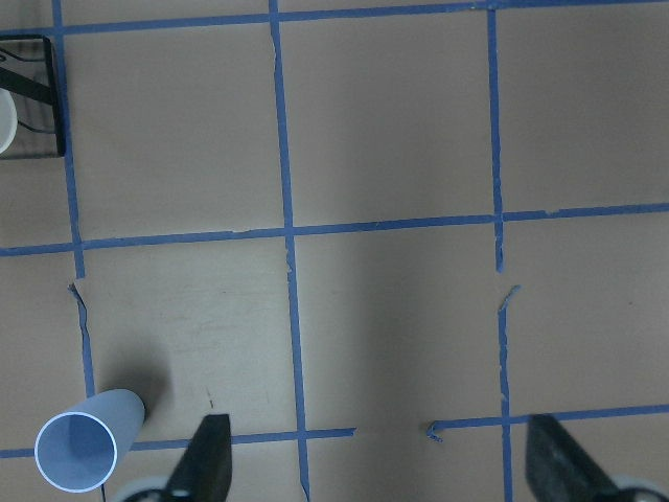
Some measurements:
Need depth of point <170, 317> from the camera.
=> 0.552m, roughly.
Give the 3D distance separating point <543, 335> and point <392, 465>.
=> Just about 0.233m.
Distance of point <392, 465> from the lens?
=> 0.567m.
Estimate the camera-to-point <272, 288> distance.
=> That's 0.552m.
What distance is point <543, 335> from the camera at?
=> The camera is 0.561m from point <543, 335>.
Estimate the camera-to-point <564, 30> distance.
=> About 0.540m.
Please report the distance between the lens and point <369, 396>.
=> 0.562m.
